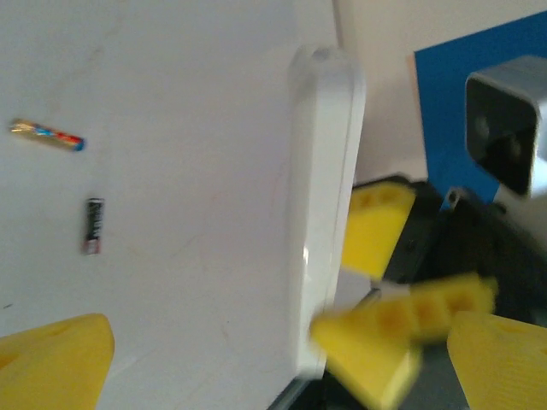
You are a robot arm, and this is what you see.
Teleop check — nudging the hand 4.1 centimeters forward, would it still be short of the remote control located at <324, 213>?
no
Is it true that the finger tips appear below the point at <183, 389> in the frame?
no
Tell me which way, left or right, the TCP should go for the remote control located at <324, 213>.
right
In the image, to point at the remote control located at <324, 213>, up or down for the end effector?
up
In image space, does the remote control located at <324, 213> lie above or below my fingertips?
above
